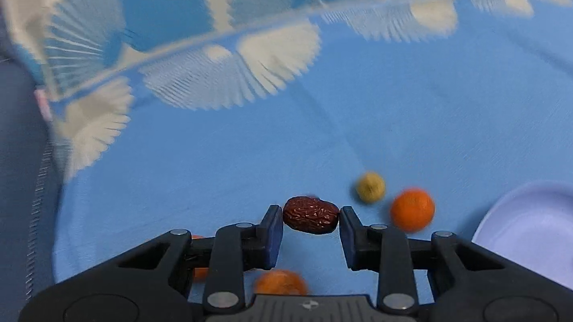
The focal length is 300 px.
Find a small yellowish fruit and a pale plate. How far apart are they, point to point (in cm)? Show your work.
Small yellowish fruit: at (371, 188), depth: about 24.9 cm
Pale plate: at (535, 214), depth: about 20.7 cm
Gap in the image plane: about 15.2 cm
Depth gap = 24.9 - 20.7 = 4.2 cm
Straight-line distance = sqrt(gap in the image plane^2 + depth gap^2) = sqrt(15.2^2 + 4.2^2) = 15.8 cm
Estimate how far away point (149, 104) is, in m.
0.368
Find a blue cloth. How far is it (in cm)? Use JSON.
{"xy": [442, 113], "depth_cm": 31.5}
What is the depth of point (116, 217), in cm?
25.1
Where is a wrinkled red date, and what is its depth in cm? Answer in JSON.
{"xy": [310, 215], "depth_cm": 14.2}
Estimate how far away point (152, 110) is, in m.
0.361
